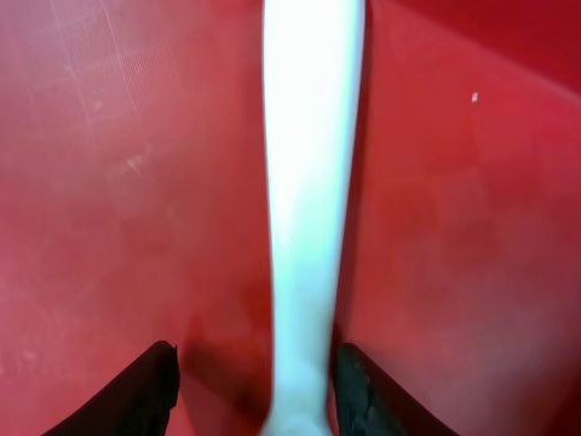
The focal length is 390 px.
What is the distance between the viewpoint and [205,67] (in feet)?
0.303

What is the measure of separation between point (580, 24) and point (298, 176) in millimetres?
70

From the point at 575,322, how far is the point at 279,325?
0.070 meters

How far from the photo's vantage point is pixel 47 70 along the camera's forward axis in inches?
3.62

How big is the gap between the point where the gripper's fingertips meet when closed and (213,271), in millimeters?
24

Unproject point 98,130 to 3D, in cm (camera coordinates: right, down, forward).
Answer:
(-4.8, -2.2, 9.3)

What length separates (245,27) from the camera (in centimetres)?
9.2

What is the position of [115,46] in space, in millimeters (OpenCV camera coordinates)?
(-43, -42, 92)

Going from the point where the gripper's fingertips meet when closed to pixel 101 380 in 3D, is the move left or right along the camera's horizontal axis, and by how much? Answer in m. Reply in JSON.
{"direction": "left", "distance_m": 0.041}

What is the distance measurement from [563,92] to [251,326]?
0.090 m

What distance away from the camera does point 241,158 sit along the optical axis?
94 mm

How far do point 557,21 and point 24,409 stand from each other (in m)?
0.162

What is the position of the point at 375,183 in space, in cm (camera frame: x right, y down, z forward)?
(2.0, -0.8, 9.5)

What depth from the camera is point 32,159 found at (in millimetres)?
94

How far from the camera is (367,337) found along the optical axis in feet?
0.324

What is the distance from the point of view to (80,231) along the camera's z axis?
96 mm

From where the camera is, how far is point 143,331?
0.098 metres

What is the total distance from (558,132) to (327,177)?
0.054 m

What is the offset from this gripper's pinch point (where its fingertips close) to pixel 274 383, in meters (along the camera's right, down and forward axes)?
(0.005, 0.006, 0.001)

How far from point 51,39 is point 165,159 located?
41 mm

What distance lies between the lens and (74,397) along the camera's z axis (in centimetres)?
10.0
